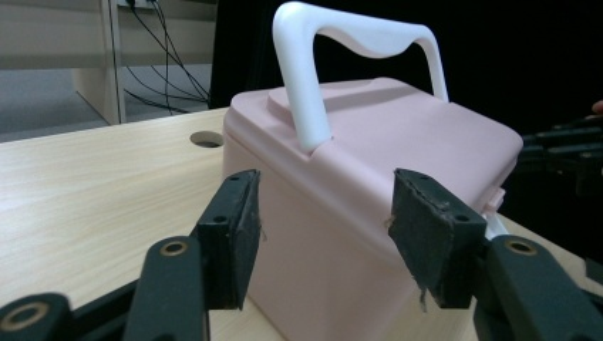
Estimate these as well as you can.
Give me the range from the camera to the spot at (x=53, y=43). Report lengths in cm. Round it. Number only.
121
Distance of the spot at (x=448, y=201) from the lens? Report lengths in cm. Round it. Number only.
8
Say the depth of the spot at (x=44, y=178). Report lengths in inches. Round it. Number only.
12
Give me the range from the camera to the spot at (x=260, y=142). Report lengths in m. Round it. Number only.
0.18
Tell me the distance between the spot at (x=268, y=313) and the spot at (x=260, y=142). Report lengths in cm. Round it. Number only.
14
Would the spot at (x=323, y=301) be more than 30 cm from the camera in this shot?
no
